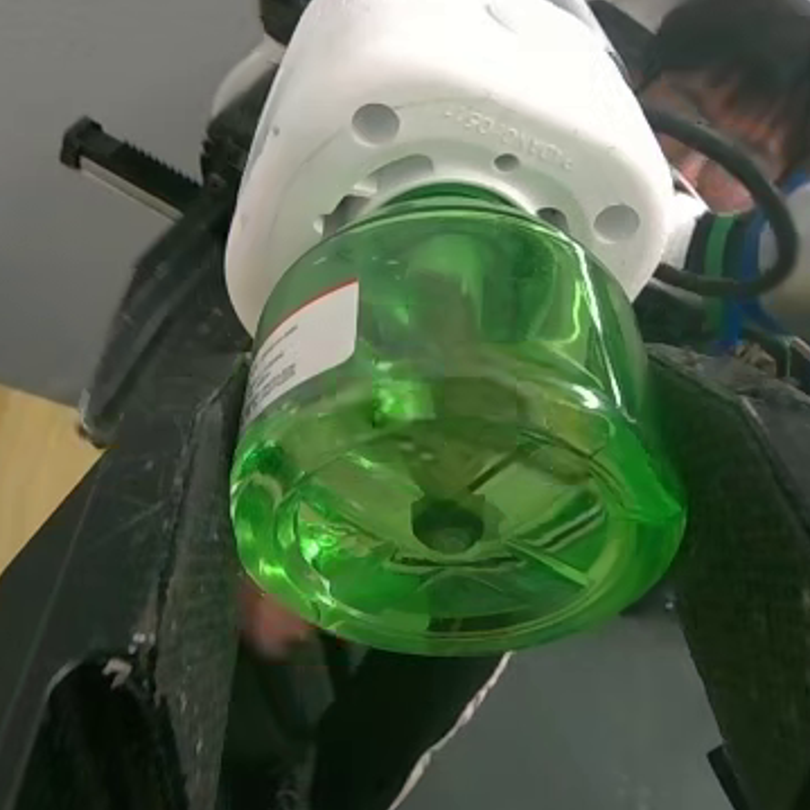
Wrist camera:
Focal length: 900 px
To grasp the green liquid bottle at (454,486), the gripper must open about 4 cm.
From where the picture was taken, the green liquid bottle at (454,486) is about 8 cm away.
